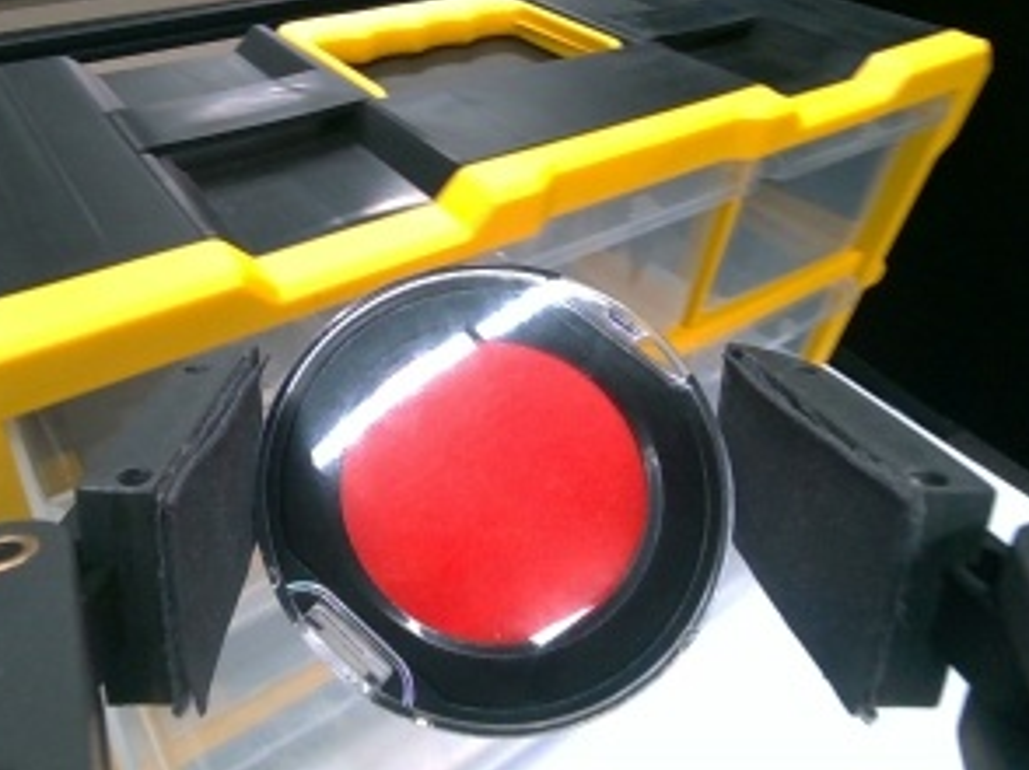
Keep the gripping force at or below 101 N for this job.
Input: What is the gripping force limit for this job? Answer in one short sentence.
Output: The gripping force limit is 101 N.
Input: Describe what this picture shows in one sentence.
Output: A gripper with two dark padded jaws is around a round black compact with a red centre and a clear lid, in front of a black and yellow storage case with clear drawers.
Input: I'm wondering whether the red disc at [495, 498] is less wide than 6cm. Write 1 for yes and 0 for no.
Output: 1
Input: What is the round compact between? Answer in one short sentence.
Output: It is between the two dark gripper jaws.
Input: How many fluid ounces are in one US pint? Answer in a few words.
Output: 16 fluid ounces
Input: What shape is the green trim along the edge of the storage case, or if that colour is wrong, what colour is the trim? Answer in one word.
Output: Yellow
